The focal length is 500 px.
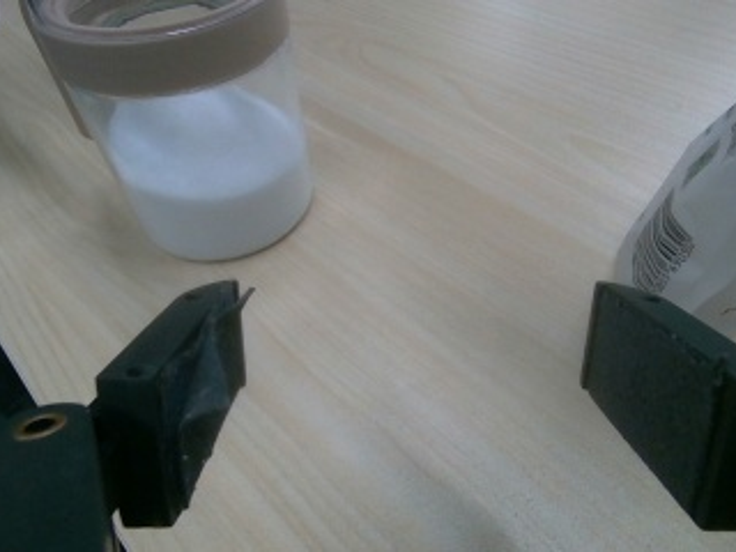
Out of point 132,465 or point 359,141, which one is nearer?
point 132,465

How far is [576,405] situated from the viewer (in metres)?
0.166

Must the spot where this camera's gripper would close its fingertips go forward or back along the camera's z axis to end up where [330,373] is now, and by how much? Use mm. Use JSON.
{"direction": "forward", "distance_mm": 65}

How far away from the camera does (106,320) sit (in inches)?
7.78

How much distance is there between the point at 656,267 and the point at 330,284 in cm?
11.7

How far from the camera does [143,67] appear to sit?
5.62 inches

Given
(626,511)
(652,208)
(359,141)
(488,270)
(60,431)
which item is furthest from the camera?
(359,141)

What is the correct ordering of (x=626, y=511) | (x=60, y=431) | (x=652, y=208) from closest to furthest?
(x=60, y=431) < (x=626, y=511) < (x=652, y=208)

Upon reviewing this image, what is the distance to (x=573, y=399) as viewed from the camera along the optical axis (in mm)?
168

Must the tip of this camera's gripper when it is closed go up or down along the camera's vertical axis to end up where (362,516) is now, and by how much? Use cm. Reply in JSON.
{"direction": "down", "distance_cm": 6.2}

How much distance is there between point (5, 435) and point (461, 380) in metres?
0.138

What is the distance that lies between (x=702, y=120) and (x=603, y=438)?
7.87 inches

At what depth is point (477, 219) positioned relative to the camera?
0.224 metres

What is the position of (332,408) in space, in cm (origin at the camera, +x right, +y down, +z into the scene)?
(-1.2, 4.5, 16.8)

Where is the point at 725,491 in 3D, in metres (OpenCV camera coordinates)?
(0.051, 0.030, 0.070)

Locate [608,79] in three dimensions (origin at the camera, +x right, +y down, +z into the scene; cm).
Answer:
(14.2, -11.6, 29.4)

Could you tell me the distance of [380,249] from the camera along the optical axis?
0.214m

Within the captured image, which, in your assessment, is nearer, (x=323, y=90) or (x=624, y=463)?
(x=624, y=463)

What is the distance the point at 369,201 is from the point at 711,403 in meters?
0.179

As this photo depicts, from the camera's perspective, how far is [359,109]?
286 mm

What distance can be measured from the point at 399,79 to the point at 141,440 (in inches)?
11.11

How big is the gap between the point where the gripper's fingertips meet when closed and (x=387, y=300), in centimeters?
8.5

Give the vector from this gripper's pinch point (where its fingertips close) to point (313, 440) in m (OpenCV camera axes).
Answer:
(-0.026, 0.045, 0.049)

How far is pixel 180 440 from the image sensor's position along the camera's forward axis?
0.070m

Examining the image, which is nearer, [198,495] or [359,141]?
[198,495]

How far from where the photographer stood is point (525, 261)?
8.15 inches
